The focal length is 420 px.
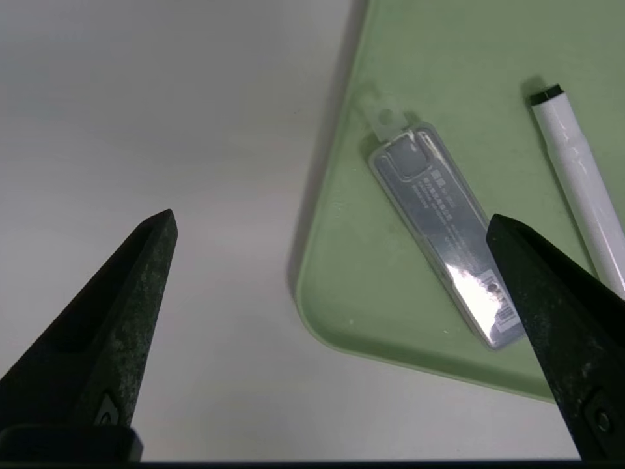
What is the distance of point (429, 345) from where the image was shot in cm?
24.4

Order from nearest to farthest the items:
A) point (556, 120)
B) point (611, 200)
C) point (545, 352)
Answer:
1. point (545, 352)
2. point (556, 120)
3. point (611, 200)

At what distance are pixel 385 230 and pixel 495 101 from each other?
3.44 inches

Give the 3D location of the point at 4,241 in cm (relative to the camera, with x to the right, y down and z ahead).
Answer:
(-17.6, 0.4, 23.2)

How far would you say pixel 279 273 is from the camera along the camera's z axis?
0.779ft

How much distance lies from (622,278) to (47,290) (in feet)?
1.03

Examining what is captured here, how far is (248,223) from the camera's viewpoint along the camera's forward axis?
0.23 m

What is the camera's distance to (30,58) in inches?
8.50

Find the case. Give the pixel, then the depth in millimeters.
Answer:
(443, 227), 217 millimeters

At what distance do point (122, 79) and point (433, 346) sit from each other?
0.23m

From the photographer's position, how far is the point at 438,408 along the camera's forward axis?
252mm

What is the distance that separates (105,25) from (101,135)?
0.06 meters

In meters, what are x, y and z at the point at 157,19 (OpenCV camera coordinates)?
(-0.081, -0.111, 0.214)

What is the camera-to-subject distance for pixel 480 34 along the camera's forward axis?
216 mm

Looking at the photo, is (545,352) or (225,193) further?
(225,193)

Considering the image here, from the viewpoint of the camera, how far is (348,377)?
0.25 m

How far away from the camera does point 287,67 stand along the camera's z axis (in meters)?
0.22
